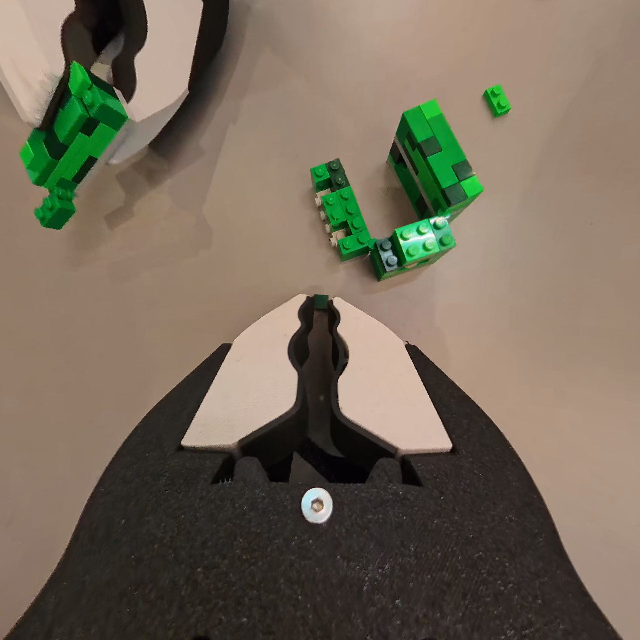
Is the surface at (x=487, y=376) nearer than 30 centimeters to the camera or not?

yes

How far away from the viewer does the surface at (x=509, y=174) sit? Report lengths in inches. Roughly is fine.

Roughly 6 inches.

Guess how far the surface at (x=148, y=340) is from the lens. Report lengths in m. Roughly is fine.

0.15 meters, roughly.

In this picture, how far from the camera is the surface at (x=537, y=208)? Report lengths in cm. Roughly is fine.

15 centimeters or so.

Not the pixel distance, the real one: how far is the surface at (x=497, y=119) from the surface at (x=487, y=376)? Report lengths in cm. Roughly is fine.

I get 14 centimeters.

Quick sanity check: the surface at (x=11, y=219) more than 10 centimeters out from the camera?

yes

